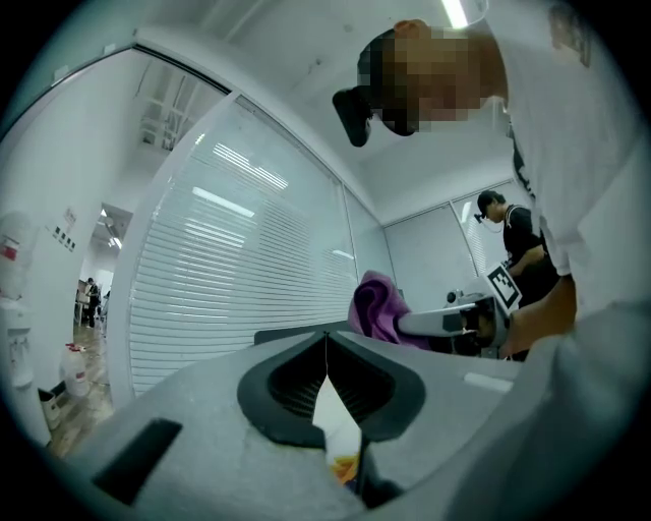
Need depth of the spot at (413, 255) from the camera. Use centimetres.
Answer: Somewhere near 209.0 centimetres.
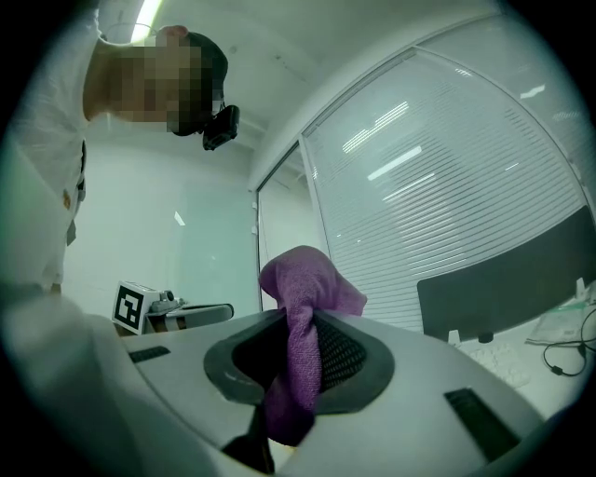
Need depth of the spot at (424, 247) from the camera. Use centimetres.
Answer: Somewhere near 42.4 centimetres.
